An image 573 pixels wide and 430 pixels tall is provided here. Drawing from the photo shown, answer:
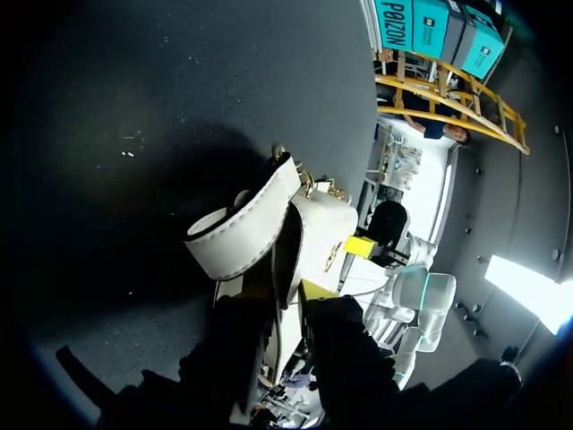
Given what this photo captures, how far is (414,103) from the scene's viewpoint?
4.386 ft

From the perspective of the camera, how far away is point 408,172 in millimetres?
4025

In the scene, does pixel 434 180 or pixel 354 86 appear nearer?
pixel 354 86

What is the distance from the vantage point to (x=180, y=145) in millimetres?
66

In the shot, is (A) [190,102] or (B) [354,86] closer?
(A) [190,102]

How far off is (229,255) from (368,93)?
1.662 ft

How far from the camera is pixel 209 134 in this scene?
77 mm

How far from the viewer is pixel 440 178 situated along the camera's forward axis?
360.5 cm

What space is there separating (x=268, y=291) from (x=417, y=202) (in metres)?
5.082

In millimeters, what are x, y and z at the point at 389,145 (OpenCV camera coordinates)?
(2686, -1773, 4212)

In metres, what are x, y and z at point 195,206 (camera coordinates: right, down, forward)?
(-0.043, -0.003, 0.083)

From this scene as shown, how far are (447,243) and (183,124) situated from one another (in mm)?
4758

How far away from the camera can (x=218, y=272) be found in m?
0.070

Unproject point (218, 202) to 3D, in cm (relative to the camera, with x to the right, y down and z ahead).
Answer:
(-3.6, -0.6, 9.6)

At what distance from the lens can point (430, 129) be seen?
139.9cm

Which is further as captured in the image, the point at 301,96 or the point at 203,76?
the point at 301,96

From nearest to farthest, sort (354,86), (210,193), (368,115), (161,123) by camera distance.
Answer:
(161,123)
(210,193)
(354,86)
(368,115)

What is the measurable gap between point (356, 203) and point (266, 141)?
591mm

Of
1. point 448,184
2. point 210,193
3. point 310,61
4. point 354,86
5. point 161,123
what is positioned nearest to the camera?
point 161,123

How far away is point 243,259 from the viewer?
0.236 feet

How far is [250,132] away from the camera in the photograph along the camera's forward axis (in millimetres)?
100

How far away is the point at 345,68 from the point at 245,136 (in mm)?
213

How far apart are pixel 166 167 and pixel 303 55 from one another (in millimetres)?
134
